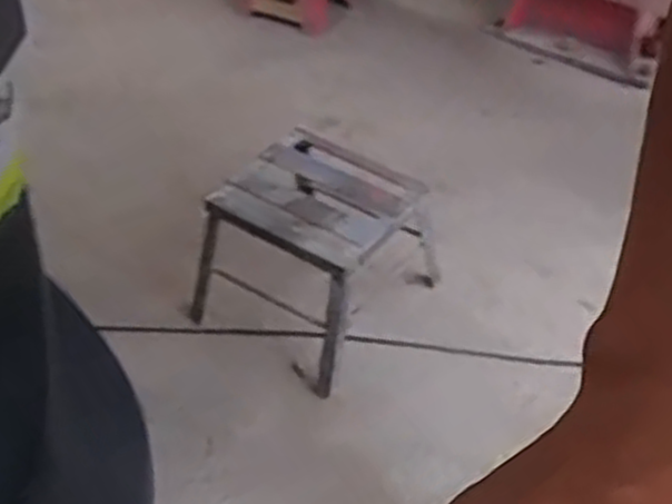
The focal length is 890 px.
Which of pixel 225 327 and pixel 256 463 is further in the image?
pixel 225 327

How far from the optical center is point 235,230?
1.480m

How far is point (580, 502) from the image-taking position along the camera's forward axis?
0.757 ft

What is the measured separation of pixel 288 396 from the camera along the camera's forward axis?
4.634 feet

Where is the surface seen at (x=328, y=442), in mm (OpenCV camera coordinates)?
(-11, 298, 1366)

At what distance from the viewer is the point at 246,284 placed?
150.5 cm

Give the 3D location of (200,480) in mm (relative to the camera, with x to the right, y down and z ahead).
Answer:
(-200, 338, 1297)

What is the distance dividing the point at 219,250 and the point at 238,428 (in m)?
0.305

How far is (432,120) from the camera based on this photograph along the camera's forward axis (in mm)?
2068

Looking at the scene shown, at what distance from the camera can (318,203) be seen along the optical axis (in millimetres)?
1430

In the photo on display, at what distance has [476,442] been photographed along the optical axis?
1391mm

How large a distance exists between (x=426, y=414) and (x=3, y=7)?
1159 mm

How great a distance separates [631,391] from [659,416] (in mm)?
13

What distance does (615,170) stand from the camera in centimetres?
177.1

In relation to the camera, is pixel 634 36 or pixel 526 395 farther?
pixel 634 36

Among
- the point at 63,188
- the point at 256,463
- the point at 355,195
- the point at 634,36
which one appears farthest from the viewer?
the point at 634,36

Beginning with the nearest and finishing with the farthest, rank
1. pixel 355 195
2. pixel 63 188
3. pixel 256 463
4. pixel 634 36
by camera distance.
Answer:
pixel 256 463 < pixel 355 195 < pixel 63 188 < pixel 634 36

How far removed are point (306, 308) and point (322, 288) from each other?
1.73 inches

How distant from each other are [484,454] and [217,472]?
41.8cm

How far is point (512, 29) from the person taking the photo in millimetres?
2238

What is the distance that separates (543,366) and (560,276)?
19.5 cm

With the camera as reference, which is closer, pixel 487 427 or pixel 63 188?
pixel 487 427

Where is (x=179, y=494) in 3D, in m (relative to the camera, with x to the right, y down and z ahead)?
(-0.227, 0.353, 1.272)
